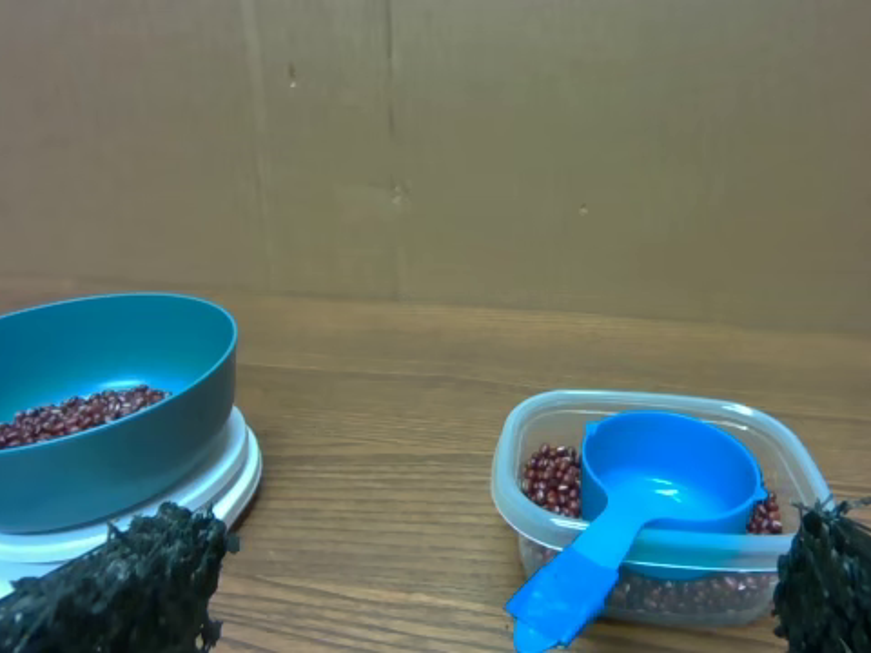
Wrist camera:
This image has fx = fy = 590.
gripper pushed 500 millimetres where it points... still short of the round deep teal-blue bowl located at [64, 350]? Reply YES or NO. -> NO.
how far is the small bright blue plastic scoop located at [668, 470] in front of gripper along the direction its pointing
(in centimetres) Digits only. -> 19.4
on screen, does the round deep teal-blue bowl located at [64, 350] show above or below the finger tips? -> Above.
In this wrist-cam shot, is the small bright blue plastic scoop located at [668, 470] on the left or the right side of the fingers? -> right
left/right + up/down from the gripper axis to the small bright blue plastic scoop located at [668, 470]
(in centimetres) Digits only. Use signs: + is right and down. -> 8.8, 14.1
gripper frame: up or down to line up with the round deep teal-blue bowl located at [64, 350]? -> down
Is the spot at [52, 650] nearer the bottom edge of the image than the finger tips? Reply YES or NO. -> YES.
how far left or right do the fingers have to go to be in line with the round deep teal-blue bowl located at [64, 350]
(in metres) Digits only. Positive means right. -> -0.283
